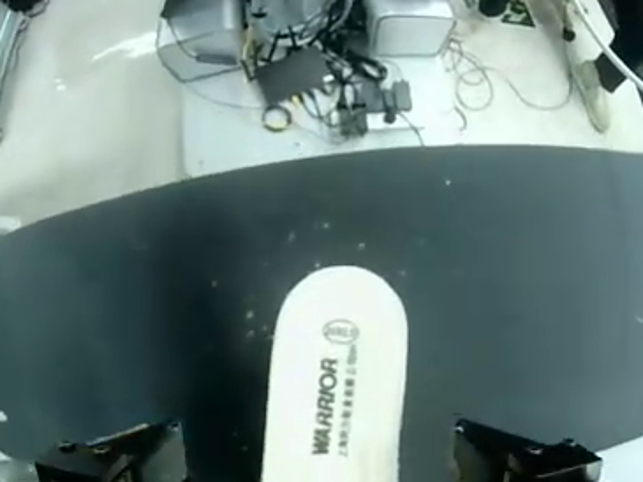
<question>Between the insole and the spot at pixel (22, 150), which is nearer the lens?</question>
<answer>insole</answer>
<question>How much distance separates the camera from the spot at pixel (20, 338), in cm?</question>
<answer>33.7</answer>
